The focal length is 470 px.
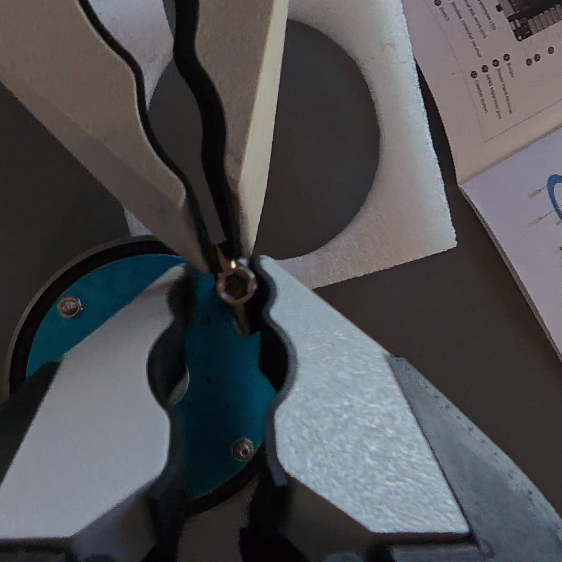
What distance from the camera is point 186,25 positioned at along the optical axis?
0.097m

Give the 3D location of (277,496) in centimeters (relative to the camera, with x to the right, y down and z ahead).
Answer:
(-0.1, 3.3, 7.0)

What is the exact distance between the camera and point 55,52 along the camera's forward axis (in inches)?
3.36

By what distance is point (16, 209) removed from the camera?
0.544 ft

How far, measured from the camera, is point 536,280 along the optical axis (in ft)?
0.708

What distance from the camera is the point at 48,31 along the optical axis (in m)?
0.084

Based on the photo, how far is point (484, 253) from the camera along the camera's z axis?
213 mm

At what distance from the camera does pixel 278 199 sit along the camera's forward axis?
0.191m

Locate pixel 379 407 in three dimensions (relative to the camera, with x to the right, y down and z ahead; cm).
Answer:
(1.7, 2.3, 8.5)

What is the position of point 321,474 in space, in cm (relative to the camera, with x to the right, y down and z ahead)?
(0.6, 3.0, 7.1)

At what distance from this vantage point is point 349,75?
207 mm

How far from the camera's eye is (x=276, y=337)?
0.102 m
